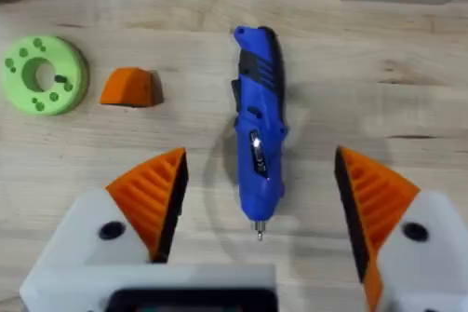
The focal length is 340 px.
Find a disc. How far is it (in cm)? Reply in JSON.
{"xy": [43, 74], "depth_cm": 38.8}
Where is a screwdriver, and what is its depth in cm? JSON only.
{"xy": [258, 129], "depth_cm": 34.5}
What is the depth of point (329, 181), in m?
0.388
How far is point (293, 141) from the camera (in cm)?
38.6
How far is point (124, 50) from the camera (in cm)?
38.5
